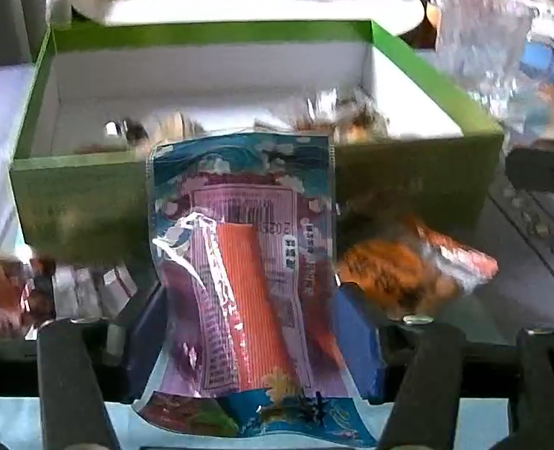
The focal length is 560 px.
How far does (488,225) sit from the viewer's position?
1.161ft

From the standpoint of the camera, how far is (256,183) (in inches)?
6.65

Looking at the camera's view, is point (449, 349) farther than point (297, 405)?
No

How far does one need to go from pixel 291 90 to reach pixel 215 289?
360mm

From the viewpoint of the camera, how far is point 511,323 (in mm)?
285

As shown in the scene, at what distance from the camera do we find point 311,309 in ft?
0.511

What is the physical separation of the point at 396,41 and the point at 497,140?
0.512ft

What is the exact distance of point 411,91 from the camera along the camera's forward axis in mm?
416

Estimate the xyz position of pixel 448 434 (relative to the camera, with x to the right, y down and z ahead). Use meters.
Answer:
(0.023, 0.029, 0.069)

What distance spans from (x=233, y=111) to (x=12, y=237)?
0.697ft

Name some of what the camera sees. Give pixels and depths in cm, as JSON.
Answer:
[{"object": "purple plastic sausage packet", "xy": [247, 263], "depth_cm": 15.7}]

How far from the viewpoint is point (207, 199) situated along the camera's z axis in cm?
16.7

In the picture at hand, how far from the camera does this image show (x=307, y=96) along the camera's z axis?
483mm

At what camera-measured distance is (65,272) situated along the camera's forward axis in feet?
0.880

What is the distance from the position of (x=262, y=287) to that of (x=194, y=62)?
0.338 m

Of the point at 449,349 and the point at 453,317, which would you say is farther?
the point at 453,317

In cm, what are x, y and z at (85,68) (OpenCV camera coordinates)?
(-15.7, -12.7, 42.5)

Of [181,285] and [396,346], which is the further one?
[181,285]
